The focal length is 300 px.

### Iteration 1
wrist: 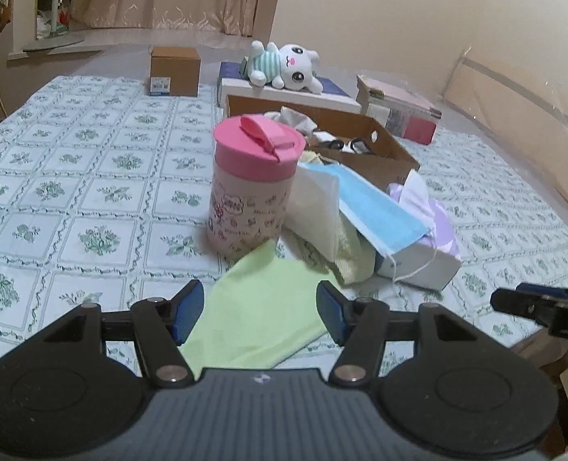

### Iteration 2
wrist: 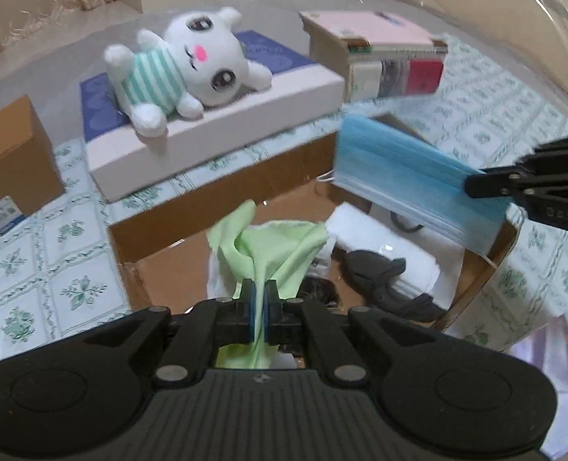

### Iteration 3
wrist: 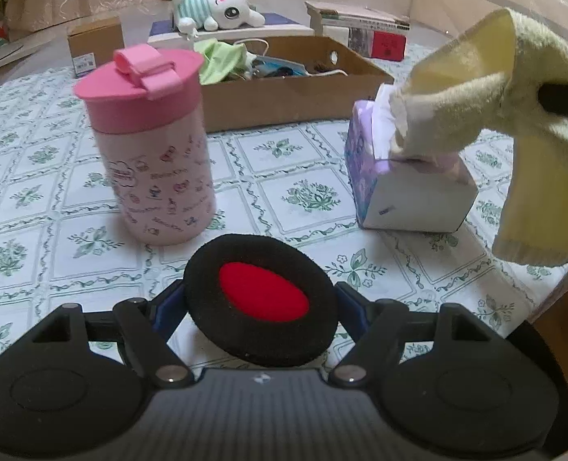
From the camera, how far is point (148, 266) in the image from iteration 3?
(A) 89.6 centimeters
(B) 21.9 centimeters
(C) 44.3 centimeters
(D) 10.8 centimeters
(B) 21.9 centimeters
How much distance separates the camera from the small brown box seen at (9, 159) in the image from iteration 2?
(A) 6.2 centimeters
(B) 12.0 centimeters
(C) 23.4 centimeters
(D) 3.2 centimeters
(C) 23.4 centimeters
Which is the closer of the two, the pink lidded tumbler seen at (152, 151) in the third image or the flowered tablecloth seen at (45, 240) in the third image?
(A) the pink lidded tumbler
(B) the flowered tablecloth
(A) the pink lidded tumbler
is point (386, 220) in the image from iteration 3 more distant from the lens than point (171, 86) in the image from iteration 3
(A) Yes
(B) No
(A) Yes
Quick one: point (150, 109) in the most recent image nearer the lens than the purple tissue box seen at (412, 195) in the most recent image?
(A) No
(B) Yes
(B) Yes
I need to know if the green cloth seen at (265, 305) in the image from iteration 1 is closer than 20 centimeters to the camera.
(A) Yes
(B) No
(B) No
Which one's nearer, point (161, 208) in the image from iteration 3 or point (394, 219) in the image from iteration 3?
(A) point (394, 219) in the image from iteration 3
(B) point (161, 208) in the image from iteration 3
(B) point (161, 208) in the image from iteration 3
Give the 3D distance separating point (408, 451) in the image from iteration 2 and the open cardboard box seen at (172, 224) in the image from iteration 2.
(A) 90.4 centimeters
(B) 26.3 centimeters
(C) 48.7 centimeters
(B) 26.3 centimeters
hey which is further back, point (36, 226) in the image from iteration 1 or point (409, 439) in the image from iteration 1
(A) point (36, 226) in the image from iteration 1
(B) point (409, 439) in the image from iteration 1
(A) point (36, 226) in the image from iteration 1
